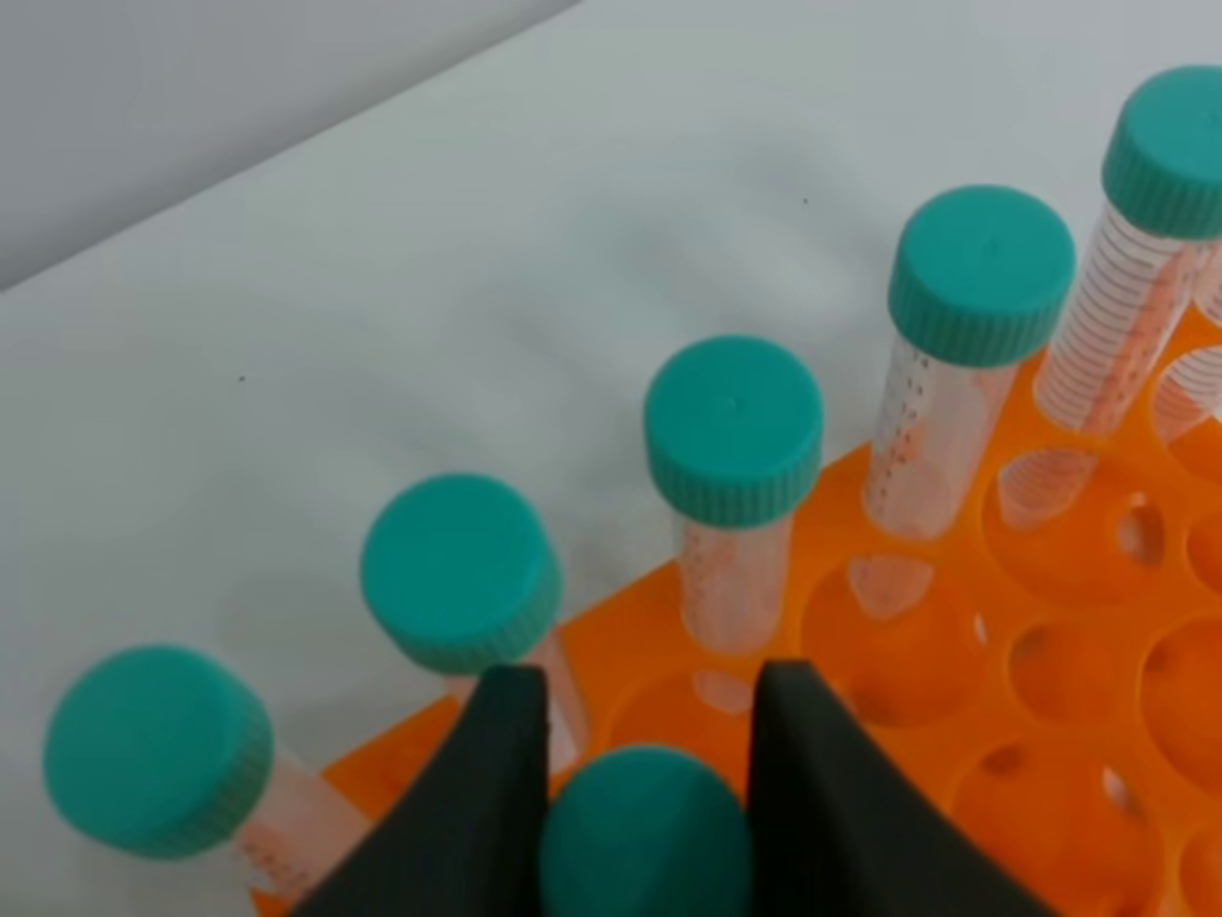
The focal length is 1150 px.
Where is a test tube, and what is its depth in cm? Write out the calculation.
Location: (646, 839)
Edges: (545, 831), (747, 831)
Size in the image = 747 - 545 = 202 px
True size ≈ 1.9 cm
Distance = focal length · true size / size in the image = 1150 · 1.9 / 202 = 10.8 cm
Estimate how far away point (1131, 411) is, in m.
0.21
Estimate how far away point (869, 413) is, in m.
0.28
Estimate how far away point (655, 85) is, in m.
0.34
